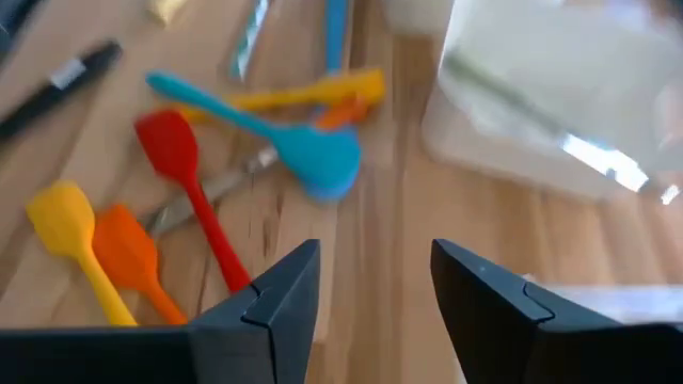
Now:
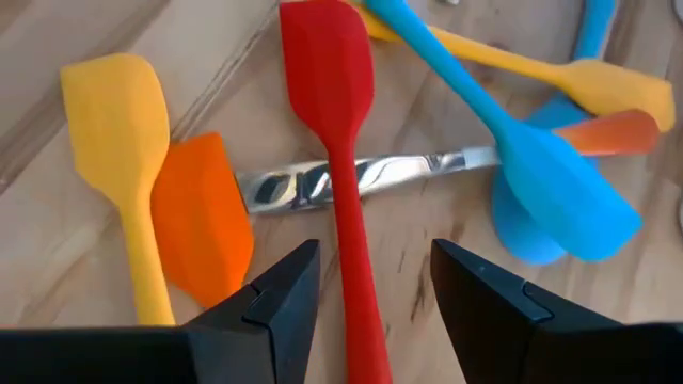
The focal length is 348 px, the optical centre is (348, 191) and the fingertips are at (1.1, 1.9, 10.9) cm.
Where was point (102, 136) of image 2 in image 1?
[56, 227]
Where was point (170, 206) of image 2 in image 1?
[105, 249]
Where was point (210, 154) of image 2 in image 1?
[119, 214]
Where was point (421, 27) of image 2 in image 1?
[218, 103]
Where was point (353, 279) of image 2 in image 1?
[221, 254]
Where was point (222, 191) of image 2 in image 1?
[131, 232]
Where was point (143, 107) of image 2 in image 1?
[74, 204]
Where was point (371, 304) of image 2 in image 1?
[236, 262]
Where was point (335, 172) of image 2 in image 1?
[189, 195]
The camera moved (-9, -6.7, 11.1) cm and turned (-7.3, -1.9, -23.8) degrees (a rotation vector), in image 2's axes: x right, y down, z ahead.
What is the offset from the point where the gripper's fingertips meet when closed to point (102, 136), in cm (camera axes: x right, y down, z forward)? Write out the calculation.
In image 1: (56, 227)
Lens distortion: small
Corrected for the turn = (56, 227) rotated by (7.3, 1.9, 23.8) degrees = (89, 66)
Parallax in y = 66 - 136 = -70 px
Pixels from centre = 66 - 191 = -125 px
Depth = (focal length × move down - pixels from centre × move ahead) / parallax = (348 × (-6.7) - (-125) × 11.1) / (-70) = (-2331.6 - (-1387.5)) / (-70) = -944.1 / (-70) = 13.5 cm
Right of the camera ≈ -9.7 cm
Down from the camera ≈ -2.2 cm
From the fingertips = (right, down, depth) - fingertips = (-9.7, -2.2, 13.5) - (1.1, 1.9, 10.9) = (-10.8, -4.1, 2.6) cm
Would the fingertips close on that exact spot? no
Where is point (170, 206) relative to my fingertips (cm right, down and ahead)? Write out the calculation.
In image 1: (105, 249)
Lens distortion: small
Corrected for the turn = (105, 249) rotated by (7.3, 1.9, 23.8) degrees = (127, 106)
Parallax in y = 106 - 206 = -100 px
Pixels from centre = 106 - 191 = -85 px
Depth = (focal length × move down - pixels from centre × move ahead) / parallax = (348 × (-6.7) - (-85) × 11.1) / (-100) = (-2331.6 - (-943.5)) / (-100) = -1388.1 / (-100) = 13.9 cm
Right of the camera = (x - centre x) × depth / focal length = (170 - 348) × 13.9 / 348 = -7.1 cm
Down from the camera = (y - centre y) × depth / focal length = (206 - 191) × 13.9 / 348 = 0.6 cm
From the fingertips = (right, down, depth) - fingertips = (-7.1, 0.6, 13.9) - (1.1, 1.9, 10.9) = (-8.2, -1.3, 3.0) cm
Would the fingertips close on that exact spot? no
